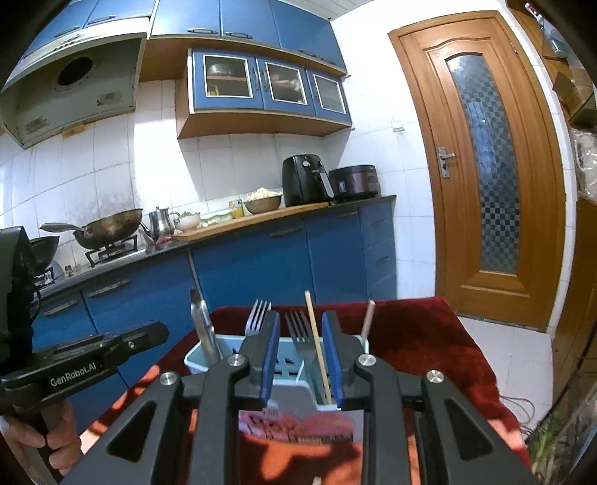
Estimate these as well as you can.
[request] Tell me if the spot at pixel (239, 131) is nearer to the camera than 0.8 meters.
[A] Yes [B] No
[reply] B
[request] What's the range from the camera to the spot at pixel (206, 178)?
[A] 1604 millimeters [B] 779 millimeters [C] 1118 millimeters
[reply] C
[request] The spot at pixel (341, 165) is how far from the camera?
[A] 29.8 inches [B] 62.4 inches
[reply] B
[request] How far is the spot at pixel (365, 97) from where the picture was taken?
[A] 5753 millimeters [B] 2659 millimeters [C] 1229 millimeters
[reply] C
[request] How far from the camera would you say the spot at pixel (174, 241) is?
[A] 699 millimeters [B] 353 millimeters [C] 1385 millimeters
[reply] A
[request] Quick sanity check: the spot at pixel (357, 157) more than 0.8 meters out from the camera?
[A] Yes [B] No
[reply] A
